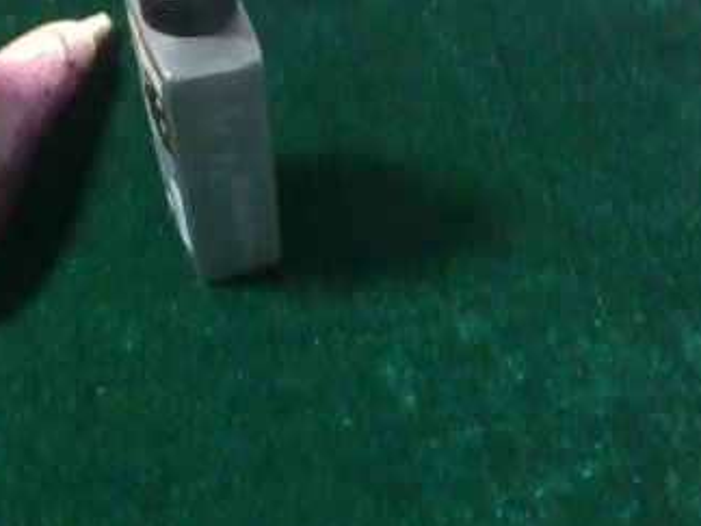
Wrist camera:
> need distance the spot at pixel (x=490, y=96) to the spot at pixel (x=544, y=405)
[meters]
0.159 m
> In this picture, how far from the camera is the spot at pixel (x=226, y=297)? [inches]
19.3 in
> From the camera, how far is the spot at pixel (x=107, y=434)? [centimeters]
45.0 cm
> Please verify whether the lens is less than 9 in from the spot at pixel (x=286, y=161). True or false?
False
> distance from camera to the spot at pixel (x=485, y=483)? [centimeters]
43.5 cm
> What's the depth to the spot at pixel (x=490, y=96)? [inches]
22.0 in
